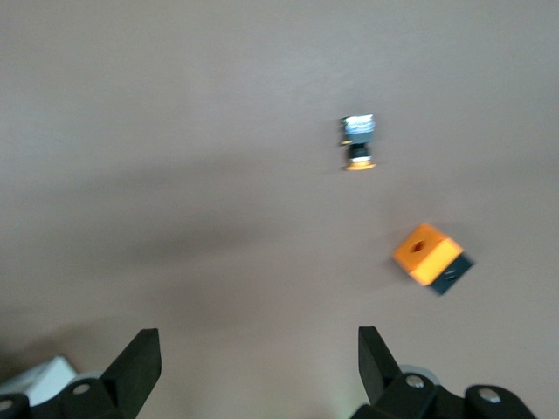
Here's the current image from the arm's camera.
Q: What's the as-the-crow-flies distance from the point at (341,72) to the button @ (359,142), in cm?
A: They're about 10.3 centimetres apart.
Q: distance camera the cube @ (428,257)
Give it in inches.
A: 18.9 inches, roughly.
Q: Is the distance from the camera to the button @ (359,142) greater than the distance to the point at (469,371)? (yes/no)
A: No.
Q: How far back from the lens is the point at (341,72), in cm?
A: Estimated at 47.4 centimetres.
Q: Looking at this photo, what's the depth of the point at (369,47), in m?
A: That's 0.467 metres.
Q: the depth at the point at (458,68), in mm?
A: Around 481 millimetres.
